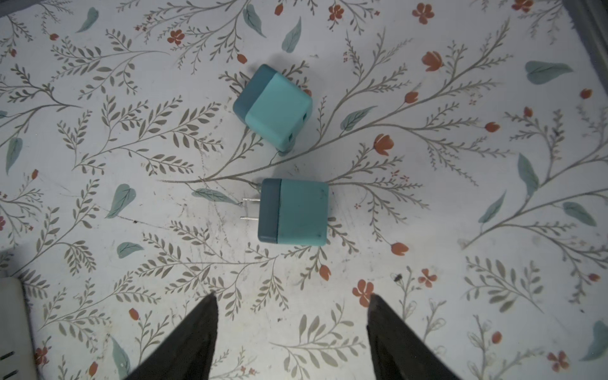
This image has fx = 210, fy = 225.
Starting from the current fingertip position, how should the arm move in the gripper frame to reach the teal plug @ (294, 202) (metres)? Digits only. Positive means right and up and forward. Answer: 0.003, 0.015, 0.059
